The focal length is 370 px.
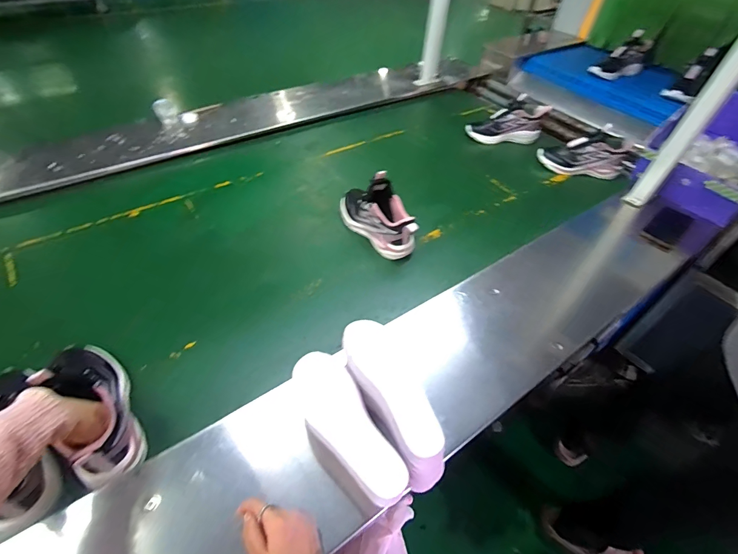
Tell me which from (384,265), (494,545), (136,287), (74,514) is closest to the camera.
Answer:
(74,514)

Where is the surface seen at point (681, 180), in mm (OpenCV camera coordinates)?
(789, -243, 941)

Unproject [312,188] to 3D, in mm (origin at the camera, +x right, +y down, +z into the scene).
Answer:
(-155, -243, 1021)

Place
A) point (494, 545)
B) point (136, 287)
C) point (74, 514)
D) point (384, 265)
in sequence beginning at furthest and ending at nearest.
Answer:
1. point (494, 545)
2. point (136, 287)
3. point (384, 265)
4. point (74, 514)

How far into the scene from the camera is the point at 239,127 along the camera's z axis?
1.181 metres

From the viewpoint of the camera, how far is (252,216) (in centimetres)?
93.1

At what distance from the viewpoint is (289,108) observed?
128.2 centimetres

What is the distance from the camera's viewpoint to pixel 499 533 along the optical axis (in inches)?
41.27

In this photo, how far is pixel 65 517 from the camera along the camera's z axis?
478mm

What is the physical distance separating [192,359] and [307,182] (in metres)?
0.577

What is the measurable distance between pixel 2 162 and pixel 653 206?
1.765 meters

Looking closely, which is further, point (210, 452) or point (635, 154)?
point (635, 154)

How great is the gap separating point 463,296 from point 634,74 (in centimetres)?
125.7

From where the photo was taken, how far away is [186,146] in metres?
1.089

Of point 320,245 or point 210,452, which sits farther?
point 320,245

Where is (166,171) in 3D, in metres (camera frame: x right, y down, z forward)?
(-0.583, -0.302, 1.071)

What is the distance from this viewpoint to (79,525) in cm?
48.1

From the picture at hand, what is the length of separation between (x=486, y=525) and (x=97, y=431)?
1.027 m

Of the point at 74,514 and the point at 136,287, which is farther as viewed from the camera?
the point at 136,287

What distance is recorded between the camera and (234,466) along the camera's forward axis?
1.695ft

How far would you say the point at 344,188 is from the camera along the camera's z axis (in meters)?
1.026

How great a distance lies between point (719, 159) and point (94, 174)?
161.5 cm

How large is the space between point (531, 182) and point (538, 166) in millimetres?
104
